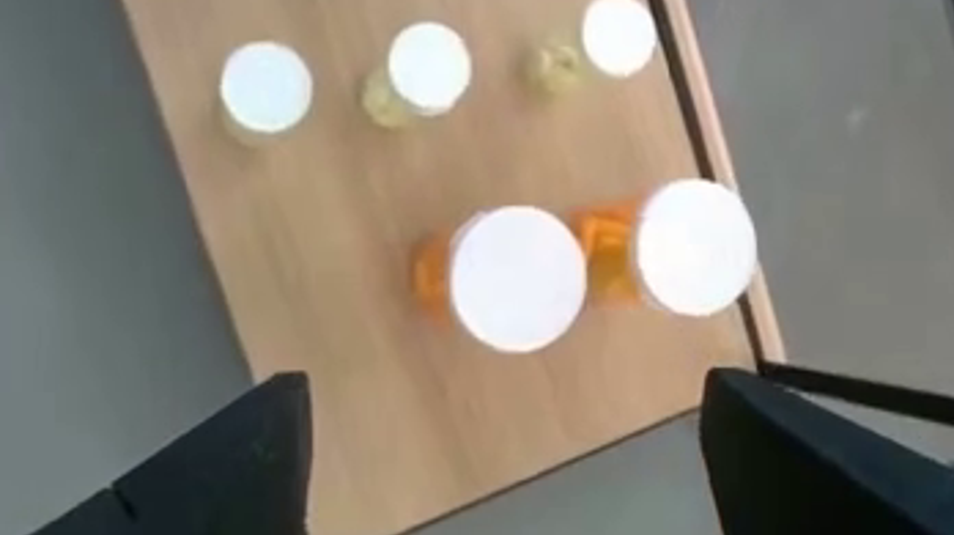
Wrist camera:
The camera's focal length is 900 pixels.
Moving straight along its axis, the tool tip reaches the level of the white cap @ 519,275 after one hundred sixty-four millimetres.
